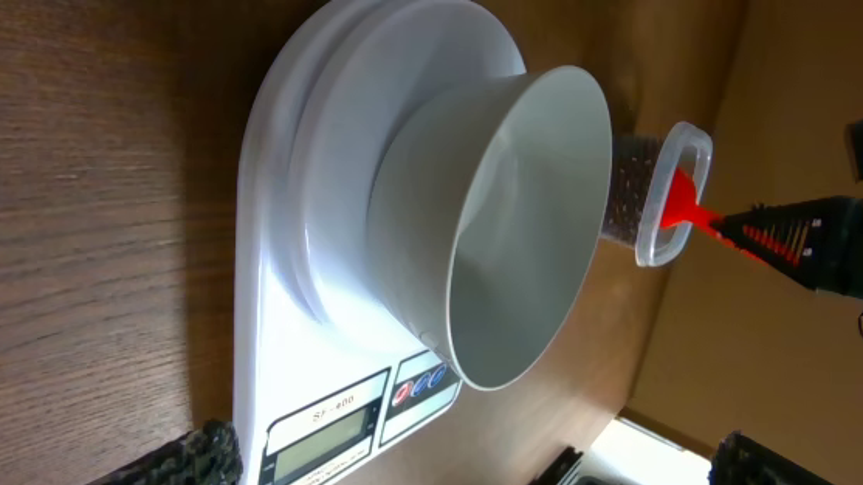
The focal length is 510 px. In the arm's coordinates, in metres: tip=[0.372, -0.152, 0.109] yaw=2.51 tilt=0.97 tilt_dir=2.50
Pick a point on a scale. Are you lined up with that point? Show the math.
Scale: pixel (344, 385)
Going straight down, the gripper lands at: (153, 282)
Offset right in the image ≈ 0.052 m
Offset up in the image ≈ -0.066 m
Image right, in the arm's axes = (cos(yaw), sin(yaw)) = (cos(2.51), sin(2.51)) = (-0.807, 0.590)
Image up, in the arm's axes = (-sin(yaw), cos(yaw)) = (-0.590, -0.807)
Move = offset right · image right + offset up · image up = 0.052 · (-0.807, 0.590) + (-0.066) · (-0.590, -0.807) = (-0.003, 0.084) m
New position = tip + move = (0.372, -0.152) + (-0.003, 0.084) = (0.369, -0.068) m
Distance to move = √((-0.003)² + 0.084²) = 0.084 m
Lined up (within 0.02 m)? 0.084 ≥ 0.02, so no
